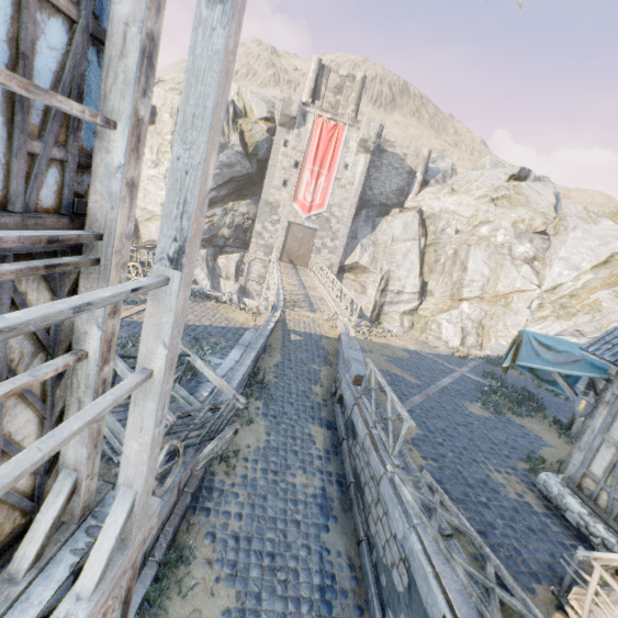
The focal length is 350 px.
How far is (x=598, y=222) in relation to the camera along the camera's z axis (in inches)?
1078

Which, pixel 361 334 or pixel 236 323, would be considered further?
pixel 361 334

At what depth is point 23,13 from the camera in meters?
2.00

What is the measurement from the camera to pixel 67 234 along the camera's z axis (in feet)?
8.03

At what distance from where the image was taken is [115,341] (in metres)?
3.30

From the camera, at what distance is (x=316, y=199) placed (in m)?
33.6

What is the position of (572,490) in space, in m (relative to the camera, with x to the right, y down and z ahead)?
(5.89, 4.05, 7.92)

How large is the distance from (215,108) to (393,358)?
1369 cm

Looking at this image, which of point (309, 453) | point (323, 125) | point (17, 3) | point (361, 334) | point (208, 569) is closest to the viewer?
point (17, 3)

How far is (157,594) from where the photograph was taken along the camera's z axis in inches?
231

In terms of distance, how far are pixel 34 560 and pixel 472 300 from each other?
3137cm

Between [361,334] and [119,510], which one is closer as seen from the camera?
[119,510]

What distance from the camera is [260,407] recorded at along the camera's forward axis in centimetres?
1085

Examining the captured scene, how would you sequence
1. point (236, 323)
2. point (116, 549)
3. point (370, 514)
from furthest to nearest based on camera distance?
point (236, 323), point (370, 514), point (116, 549)

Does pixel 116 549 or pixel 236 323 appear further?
pixel 236 323

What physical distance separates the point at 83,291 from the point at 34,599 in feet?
8.56

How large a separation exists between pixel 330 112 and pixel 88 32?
33.6m

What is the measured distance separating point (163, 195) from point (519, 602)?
113 ft

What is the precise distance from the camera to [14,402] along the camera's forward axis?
2771 millimetres

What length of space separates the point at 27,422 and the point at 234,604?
5432 mm

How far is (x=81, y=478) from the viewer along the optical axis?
11.1 ft

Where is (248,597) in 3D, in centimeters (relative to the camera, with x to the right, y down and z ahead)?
(-109, 522, 634)

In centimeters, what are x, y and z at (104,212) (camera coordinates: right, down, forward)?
(-164, -78, 280)
